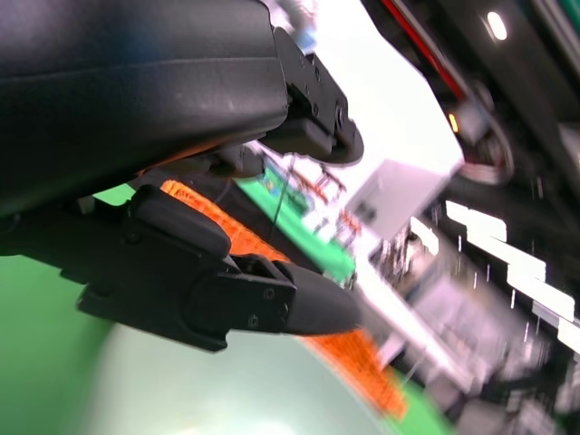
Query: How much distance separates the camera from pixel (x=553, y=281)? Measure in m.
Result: It's 5.6m away.
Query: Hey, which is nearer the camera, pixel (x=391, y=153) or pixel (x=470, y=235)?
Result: Pixel (x=391, y=153) is nearer the lens.
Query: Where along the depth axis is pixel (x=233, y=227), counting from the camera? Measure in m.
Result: 0.4m or so.
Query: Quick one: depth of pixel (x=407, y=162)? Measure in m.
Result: I'd estimate 1.6m.
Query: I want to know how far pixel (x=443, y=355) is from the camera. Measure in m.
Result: Estimated at 1.3m.
